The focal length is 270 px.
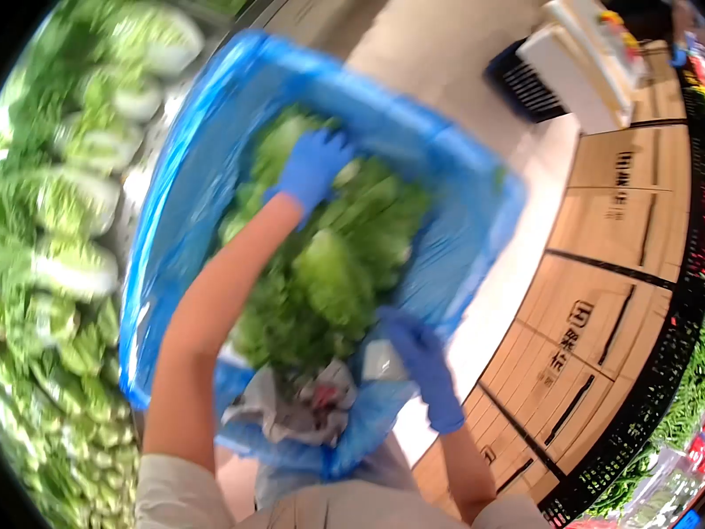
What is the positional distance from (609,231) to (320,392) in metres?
1.276

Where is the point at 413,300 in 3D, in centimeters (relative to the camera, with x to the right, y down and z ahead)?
(10.0, 5.8, 43.4)

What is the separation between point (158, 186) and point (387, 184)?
36.9cm

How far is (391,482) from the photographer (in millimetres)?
393

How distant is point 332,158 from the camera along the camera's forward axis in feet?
1.213

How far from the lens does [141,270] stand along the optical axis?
0.933ft

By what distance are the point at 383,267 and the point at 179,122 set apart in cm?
41.2

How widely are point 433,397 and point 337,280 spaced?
23.3cm

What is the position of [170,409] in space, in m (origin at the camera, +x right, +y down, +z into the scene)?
(-0.153, 0.116, 0.161)

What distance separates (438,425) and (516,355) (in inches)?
43.67

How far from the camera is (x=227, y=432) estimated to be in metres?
0.366

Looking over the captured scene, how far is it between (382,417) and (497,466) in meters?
1.046

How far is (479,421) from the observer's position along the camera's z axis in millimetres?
1083

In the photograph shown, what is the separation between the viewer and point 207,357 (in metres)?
0.216

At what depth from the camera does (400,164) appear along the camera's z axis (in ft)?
1.527

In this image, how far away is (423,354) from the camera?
0.278m

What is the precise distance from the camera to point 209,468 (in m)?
0.155

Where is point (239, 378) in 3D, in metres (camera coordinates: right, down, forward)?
(-0.225, 0.220, 0.464)
